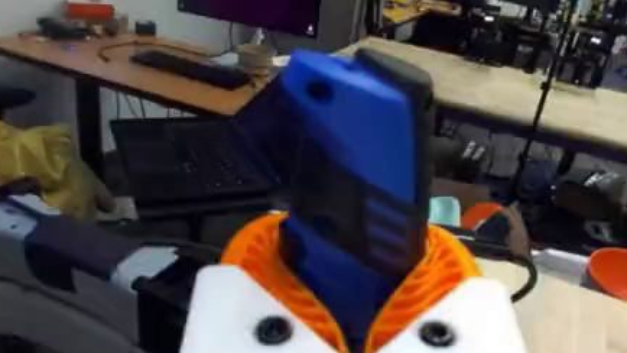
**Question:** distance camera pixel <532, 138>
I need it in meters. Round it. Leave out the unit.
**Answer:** 2.1

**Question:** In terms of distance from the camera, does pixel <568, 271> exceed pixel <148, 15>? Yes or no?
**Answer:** No.

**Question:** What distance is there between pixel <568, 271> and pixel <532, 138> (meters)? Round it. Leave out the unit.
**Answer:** 1.2

